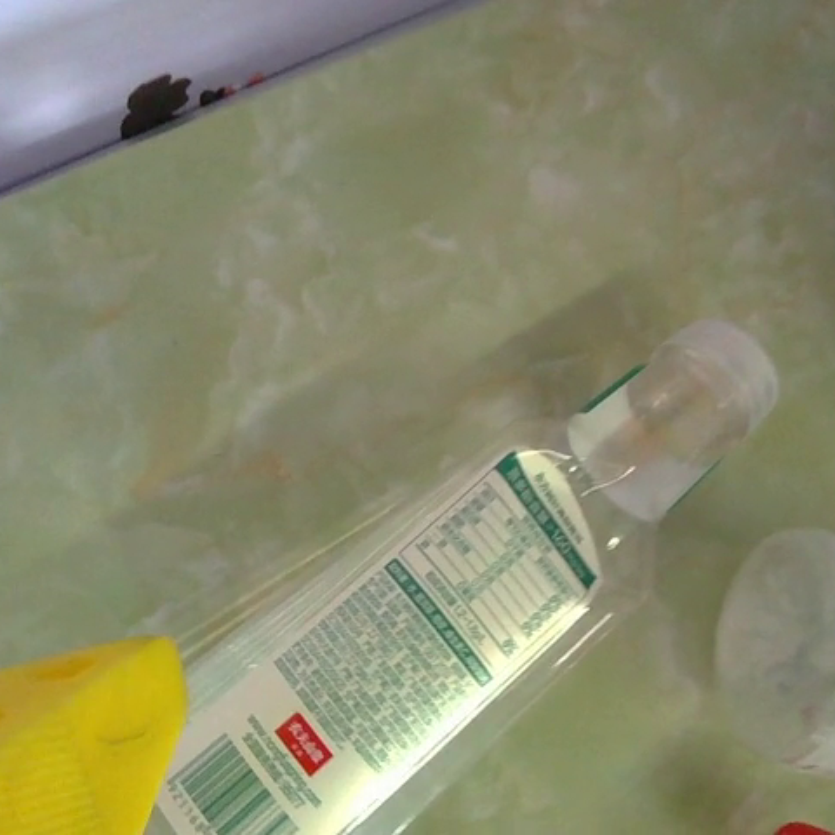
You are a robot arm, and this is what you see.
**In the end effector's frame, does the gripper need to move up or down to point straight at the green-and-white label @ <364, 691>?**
down

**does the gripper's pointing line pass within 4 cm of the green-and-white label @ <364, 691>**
no

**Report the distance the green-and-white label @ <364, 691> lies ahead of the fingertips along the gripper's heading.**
~33 mm

